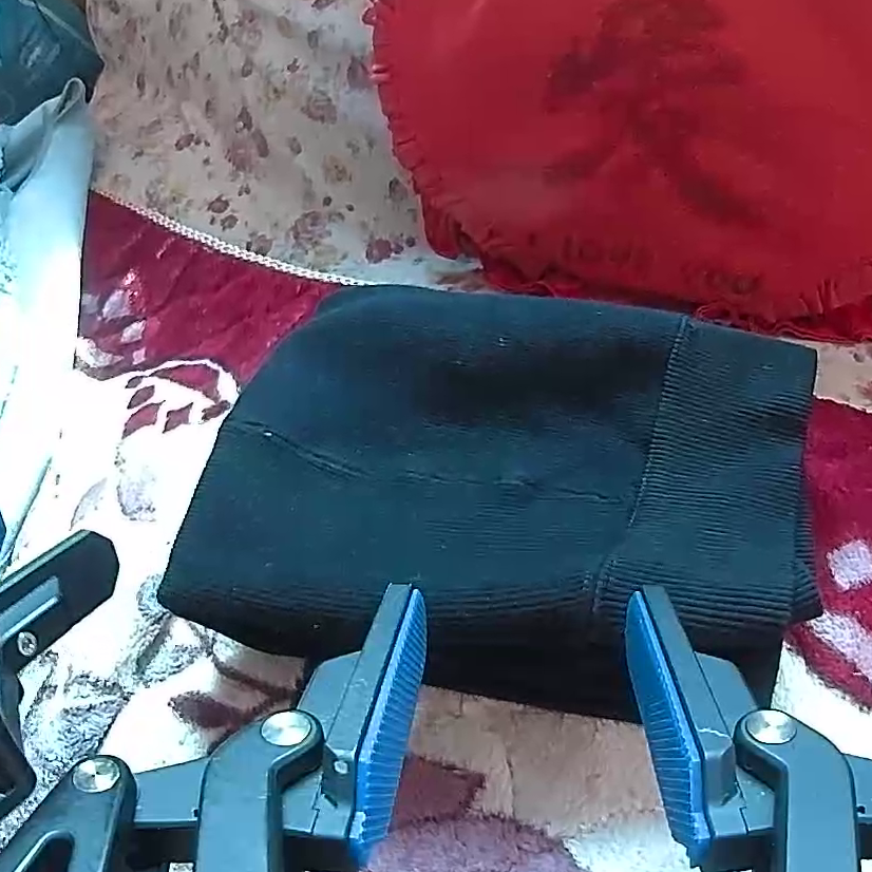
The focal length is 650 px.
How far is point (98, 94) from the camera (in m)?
0.66
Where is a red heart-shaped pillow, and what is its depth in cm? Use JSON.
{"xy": [712, 82], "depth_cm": 27.2}
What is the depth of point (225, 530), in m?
0.20
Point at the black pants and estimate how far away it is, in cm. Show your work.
Location: (500, 462)
Edges: (471, 692), (546, 298)
Span in the image = √((546 − 471)² + (692 − 298)²) = 401 px
Real span ≈ 14.0 cm
Distance = focal length × real span ÷ span in the image = 650 × 14.0 ÷ 401 = 22.7 cm
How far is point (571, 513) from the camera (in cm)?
19.8
